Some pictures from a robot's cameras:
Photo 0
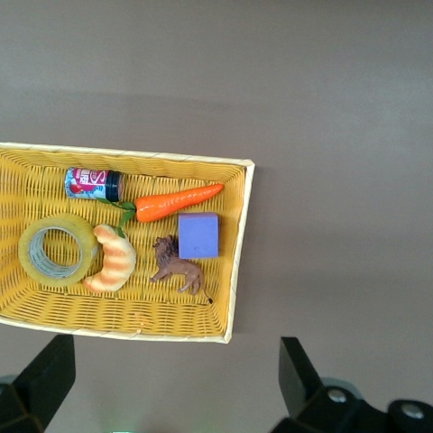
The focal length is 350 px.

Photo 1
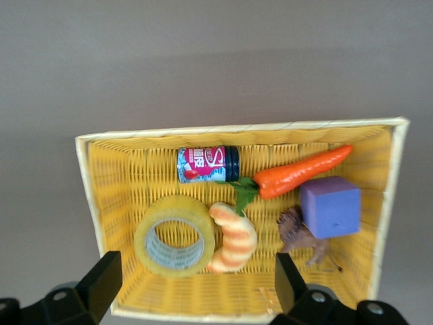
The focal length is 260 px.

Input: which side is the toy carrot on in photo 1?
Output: right
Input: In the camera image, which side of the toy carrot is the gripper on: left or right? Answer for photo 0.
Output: right
